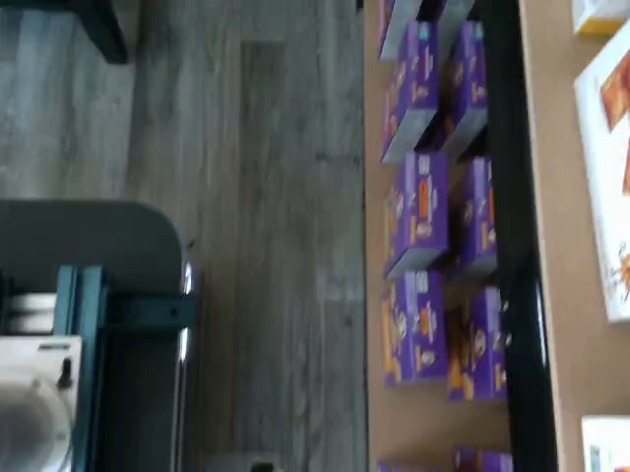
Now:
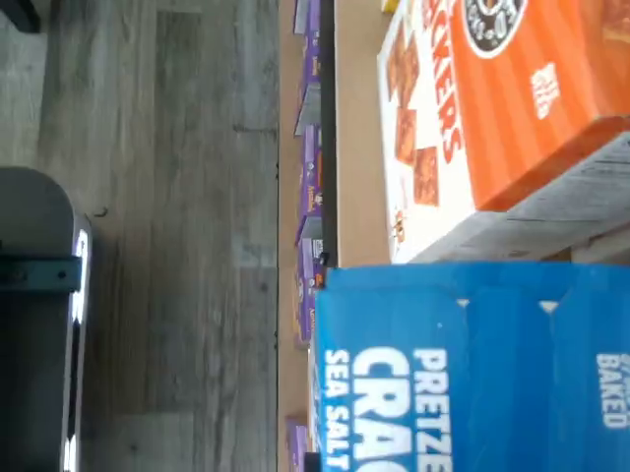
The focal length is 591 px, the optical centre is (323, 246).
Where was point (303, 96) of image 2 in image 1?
[398, 123]
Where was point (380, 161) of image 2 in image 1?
[587, 199]
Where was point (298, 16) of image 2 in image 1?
[388, 40]
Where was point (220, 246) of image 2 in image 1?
[304, 278]
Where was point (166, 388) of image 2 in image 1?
[252, 425]
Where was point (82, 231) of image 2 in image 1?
[187, 266]
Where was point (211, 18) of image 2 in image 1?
[294, 48]
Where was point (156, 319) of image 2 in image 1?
[241, 352]
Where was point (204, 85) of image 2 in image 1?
[287, 115]
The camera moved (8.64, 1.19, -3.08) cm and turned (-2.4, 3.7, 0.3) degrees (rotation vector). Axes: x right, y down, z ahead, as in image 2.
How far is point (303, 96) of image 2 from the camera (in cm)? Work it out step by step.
Match in image 1: (398, 123)
Lens distortion: small
Without the rotation = (398, 123) rotated by (2.4, -3.7, -0.3) degrees = (359, 97)
Shift in x = 359 - 303 = 56 px
Pixels from centre = 359 - 323 = 36 px
Depth = (focal length · move right - pixels from centre · move ahead) / shift = (591 · 8.64 - 36 · (-3.08)) / 56 = (5106.24 - (-110.88)) / 56 = 5217.12 / 56 = 93.2 cm
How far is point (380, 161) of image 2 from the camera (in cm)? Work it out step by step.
Match in image 1: (587, 199)
Lens distortion: small
Without the rotation = (587, 199) rotated by (2.4, -3.7, -0.3) degrees = (543, 174)
Shift in x = 543 - 380 = 163 px
Pixels from centre = 543 - 323 = 220 px
Depth = (focal length · move right - pixels from centre · move ahead) / shift = (591 · 8.64 - 220 · (-3.08)) / 163 = (5106.24 - (-677.6)) / 163 = 5783.84 / 163 = 35.5 cm
